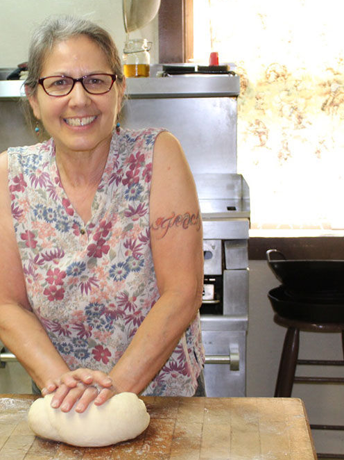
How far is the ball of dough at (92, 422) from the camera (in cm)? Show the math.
Edge pixels: (27, 421), (150, 417)
Actual size ≈ 20.1 cm
Size in the image = √((150 - 27)² + (421 - 417)²) = 123 px
Focal length ≈ 740 px
Depth = focal length · actual size / size in the image = 740 · 20.1 / 123 = 120.9 cm
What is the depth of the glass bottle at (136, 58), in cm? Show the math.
Edge pixels: (136, 38), (136, 77)
Actual size ≈ 13.4 cm
Size in the image = 77 - 38 = 39 px
Depth = focal length · actual size / size in the image = 740 · 13.4 / 39 = 254.3 cm
